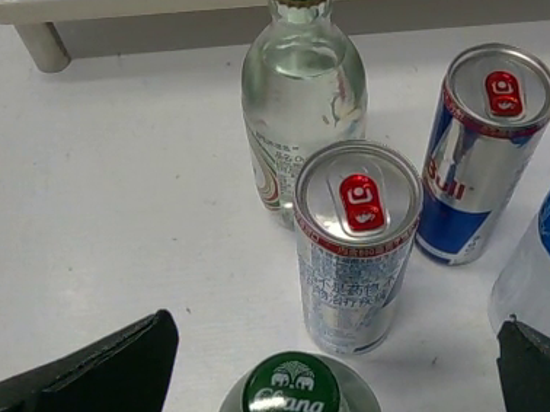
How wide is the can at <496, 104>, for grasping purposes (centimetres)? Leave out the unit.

4.8

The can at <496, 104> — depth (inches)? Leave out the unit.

10.0

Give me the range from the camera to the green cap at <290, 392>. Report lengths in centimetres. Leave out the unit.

15.3

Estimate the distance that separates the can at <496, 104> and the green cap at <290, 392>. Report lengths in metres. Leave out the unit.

0.167

